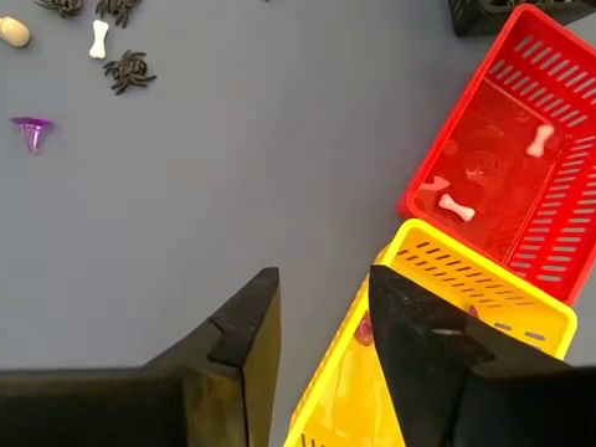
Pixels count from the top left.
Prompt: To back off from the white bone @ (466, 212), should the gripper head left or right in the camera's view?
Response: Left.

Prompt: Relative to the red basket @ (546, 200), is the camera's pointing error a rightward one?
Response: No.

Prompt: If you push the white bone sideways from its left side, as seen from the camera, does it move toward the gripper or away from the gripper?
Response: Away from the gripper.

